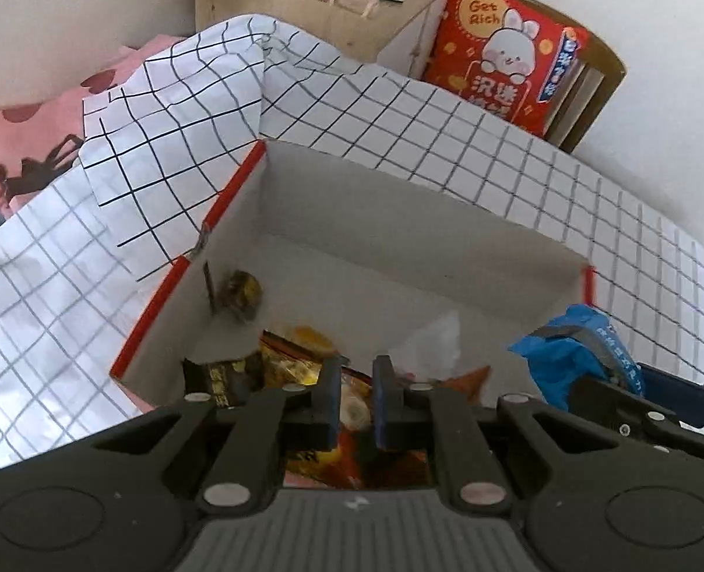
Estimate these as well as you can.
Prompt: What depth does the camera see the spot at x=230, y=223 at in centimetres? Tell me briefly.
Response: The spot at x=230, y=223 sits 29.4 cm from the camera.

Prompt: Camera-to-spot at x=619, y=140 range in centimetres? Answer in a sentence.
Response: The range from the camera to the spot at x=619, y=140 is 101.5 cm.

Prompt: Find the distance between the spot at x=118, y=222 and the camera. [centimetres] Answer in a sentence.
Response: The range from the camera to the spot at x=118, y=222 is 36.5 cm.

Prompt: Give the depth of the spot at x=7, y=258 relative to the camera. [centimetres] Answer in a sentence.
Response: The spot at x=7, y=258 appears at a camera distance of 29.8 cm.

Prompt: Need to know if the spot at x=444, y=235 is further from the camera than the spot at x=689, y=280.
Response: No

